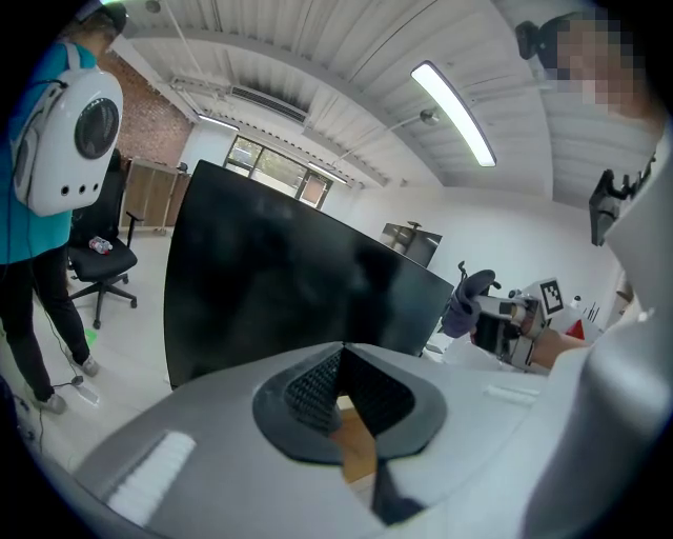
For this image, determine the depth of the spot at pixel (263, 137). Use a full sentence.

From where the picture was taken, the spot at pixel (263, 137) is about 3.48 meters away.

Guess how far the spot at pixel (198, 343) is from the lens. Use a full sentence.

The distance from the camera to the spot at pixel (198, 343) comes out to 0.17 meters.

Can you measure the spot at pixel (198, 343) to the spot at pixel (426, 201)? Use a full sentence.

The segment joining the spot at pixel (198, 343) and the spot at pixel (426, 201) has a length of 3.28 meters.

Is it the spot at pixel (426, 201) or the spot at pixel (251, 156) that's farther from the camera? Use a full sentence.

Comparing how far the spot at pixel (426, 201) and the spot at pixel (251, 156) are from the camera, the farther is the spot at pixel (251, 156).

